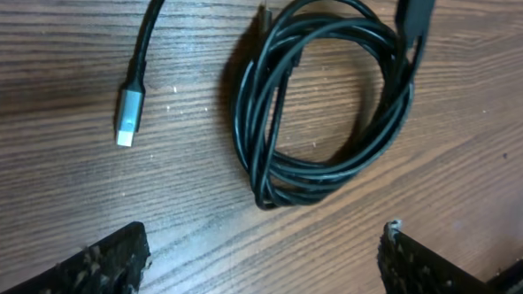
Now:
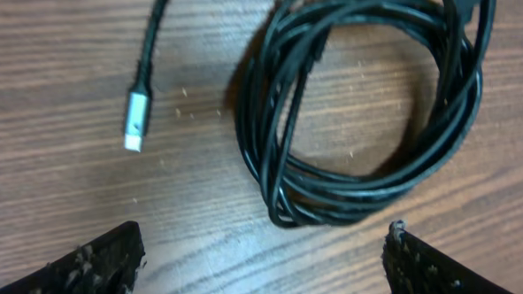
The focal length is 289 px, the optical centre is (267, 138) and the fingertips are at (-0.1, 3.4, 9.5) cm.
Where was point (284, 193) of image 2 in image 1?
[269, 179]
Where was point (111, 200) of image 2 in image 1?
[98, 196]
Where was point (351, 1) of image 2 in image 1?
[329, 20]
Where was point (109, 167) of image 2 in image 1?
[96, 163]
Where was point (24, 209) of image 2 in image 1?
[0, 211]
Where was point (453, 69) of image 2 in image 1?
[398, 79]
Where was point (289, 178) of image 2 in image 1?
[271, 166]
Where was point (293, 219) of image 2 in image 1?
[272, 202]
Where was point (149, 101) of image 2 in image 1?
[142, 98]
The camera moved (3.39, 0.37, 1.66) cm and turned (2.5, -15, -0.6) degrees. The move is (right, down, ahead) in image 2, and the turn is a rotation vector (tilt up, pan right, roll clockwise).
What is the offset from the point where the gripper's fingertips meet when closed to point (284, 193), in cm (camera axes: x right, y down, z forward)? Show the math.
In image 1: (269, 179)
Lens distortion: small
With the camera's turn undone = (269, 179) rotated by (-2.5, 15, 0.6) degrees = (346, 194)
Disparity in x = 346 - 284 = 62 px
Pixels from centre = 346 - 267 = 79 px
Depth = (focal length · move right - pixels from centre · move ahead) / disparity = (289 · 3.39 - 79 · 1.66) / 62 = (979.71 - 131.14) / 62 = 848.57 / 62 = 13.7 cm
Right of the camera = (x - centre x) · depth / focal length = (284 - 267) · 13.7 / 289 = 0.8 cm
Down from the camera = (y - centre y) · depth / focal length = (193 - 138) · 13.7 / 289 = 2.6 cm
From the fingertips = (right, down, depth) - fingertips = (0.8, 2.6, 13.7) - (-0.1, 3.4, 9.5) = (0.9, -0.8, 4.2) cm
Between the fingers? no
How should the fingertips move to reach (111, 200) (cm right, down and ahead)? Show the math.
In image 1: (98, 196)
Lens distortion: small
With the camera's turn undone = (98, 196) rotated by (-2.5, 15, 0.6) degrees = (186, 201)
Disparity in x = 186 - 111 = 75 px
Pixels from centre = 186 - 267 = -81 px
Depth = (focal length · move right - pixels from centre · move ahead) / disparity = (289 · 3.39 - (-81) · 1.66) / 75 = (979.71 - (-134.46)) / 75 = 1114.17 / 75 = 14.9 cm
Right of the camera = (x - centre x) · depth / focal length = (111 - 267) · 14.9 / 289 = -8.0 cm
Down from the camera = (y - centre y) · depth / focal length = (200 - 138) · 14.9 / 289 = 3.2 cm
From the fingertips = (right, down, depth) - fingertips = (-8.0, 3.2, 14.9) - (-0.1, 3.4, 9.5) = (-7.9, -0.2, 5.4) cm
Between the fingers? no
